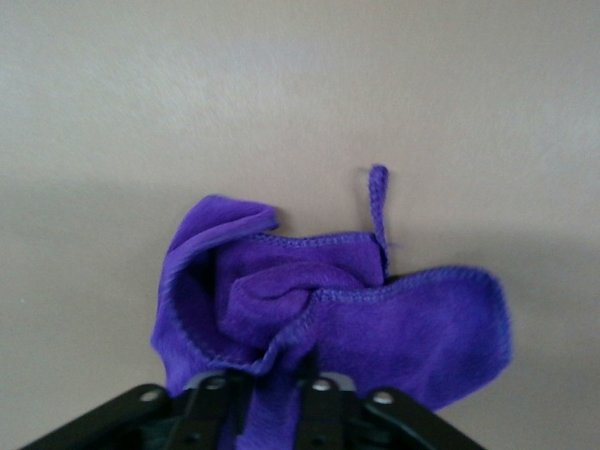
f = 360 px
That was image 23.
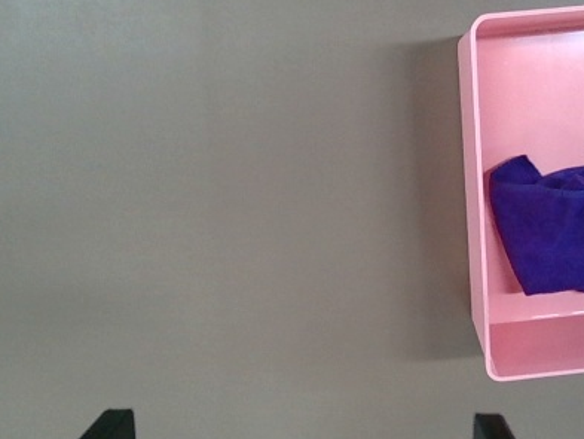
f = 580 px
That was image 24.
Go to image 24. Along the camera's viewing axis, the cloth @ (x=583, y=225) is 52.3 cm out.
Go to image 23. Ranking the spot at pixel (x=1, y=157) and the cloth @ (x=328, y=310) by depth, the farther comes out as the spot at pixel (x=1, y=157).
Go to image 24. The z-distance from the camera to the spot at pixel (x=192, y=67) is 56.1 cm.
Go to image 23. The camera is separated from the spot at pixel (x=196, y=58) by 18.0 cm.
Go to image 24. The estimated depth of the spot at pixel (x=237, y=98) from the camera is 56.5 cm.
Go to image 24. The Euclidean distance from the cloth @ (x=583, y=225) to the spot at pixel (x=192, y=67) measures 40.3 cm.
